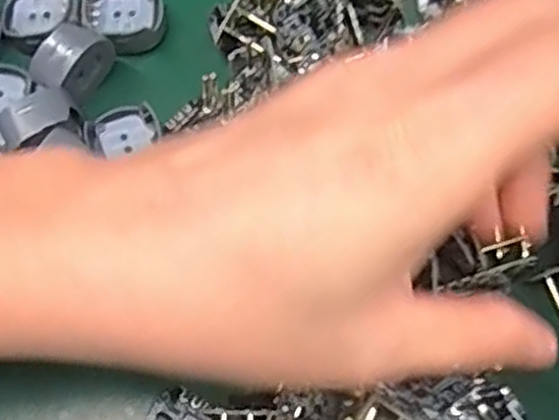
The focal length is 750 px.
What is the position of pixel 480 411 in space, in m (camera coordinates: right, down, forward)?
(0.060, 0.060, 0.232)

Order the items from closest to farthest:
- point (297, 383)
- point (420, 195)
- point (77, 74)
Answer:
point (420, 195) < point (297, 383) < point (77, 74)

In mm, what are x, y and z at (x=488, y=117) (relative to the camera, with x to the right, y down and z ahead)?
(38, -17, 143)

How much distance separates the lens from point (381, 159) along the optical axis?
145 mm

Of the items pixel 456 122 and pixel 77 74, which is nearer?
pixel 456 122

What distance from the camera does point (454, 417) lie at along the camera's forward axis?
230 mm

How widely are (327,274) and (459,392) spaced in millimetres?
99

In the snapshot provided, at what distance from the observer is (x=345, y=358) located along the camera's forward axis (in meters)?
0.159

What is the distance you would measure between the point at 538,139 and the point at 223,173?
0.061 m

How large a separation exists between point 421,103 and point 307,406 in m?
0.111

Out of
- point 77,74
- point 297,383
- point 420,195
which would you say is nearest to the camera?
point 420,195

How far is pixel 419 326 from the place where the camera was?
0.168 meters

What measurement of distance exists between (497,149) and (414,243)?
0.024 meters

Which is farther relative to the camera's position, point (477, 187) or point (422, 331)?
point (422, 331)

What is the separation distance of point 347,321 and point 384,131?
0.039 metres

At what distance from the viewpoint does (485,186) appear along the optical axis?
0.490 ft

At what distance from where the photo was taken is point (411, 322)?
0.544 feet

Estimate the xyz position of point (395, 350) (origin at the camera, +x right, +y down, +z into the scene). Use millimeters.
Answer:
(25, 30, 165)

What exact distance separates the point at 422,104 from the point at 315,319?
0.153 ft

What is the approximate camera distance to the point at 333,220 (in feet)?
0.483

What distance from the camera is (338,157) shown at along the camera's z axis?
0.485 feet

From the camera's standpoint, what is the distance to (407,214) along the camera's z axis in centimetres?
14.5

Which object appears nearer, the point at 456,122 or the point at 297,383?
the point at 456,122
